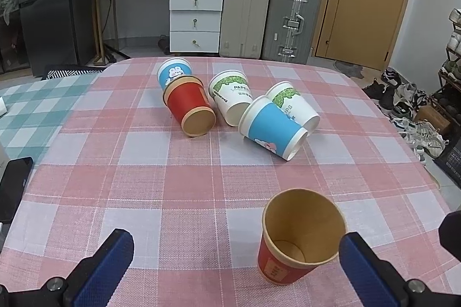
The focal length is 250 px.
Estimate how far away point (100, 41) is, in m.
1.537
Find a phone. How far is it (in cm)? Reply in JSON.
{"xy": [24, 165], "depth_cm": 38.6}
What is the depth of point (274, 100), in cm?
39.2
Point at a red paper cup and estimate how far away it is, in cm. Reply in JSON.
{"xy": [185, 98], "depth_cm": 35.9}
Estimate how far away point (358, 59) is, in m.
2.212
